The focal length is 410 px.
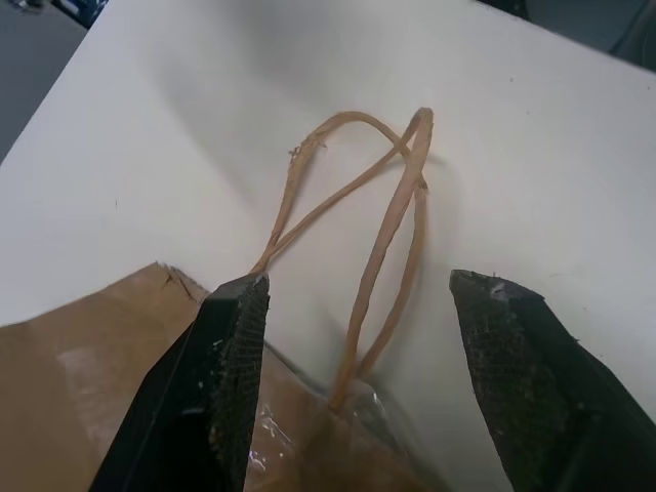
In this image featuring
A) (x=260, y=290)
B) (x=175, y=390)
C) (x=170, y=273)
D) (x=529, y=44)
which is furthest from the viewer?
(x=170, y=273)

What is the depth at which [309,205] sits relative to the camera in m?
0.169

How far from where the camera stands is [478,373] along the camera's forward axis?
3.55 inches

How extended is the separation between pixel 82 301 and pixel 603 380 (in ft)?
0.648

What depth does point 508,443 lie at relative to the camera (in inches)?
2.96

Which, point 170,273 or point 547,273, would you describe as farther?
point 170,273

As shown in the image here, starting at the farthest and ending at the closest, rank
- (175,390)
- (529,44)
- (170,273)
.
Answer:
1. (170,273)
2. (529,44)
3. (175,390)

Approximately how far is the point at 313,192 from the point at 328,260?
0.105 feet

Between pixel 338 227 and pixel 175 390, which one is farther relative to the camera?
pixel 338 227

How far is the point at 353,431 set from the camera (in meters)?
0.120

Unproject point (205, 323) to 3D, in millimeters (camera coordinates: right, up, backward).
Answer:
(-23, -13, -74)

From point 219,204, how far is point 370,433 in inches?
5.27

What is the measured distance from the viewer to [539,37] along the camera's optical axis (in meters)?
0.134

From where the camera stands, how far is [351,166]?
0.161m

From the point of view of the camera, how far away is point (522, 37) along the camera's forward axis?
5.39 inches

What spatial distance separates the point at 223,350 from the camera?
0.222 feet

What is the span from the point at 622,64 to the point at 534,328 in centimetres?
9.8

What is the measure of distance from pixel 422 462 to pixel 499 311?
0.059 m

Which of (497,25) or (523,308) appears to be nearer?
(523,308)

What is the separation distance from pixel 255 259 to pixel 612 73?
0.468 ft

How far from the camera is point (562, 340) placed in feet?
0.224

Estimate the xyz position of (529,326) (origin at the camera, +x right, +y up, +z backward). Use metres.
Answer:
(0.035, -0.013, -0.071)

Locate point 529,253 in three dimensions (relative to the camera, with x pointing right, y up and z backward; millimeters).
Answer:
(58, -1, -119)
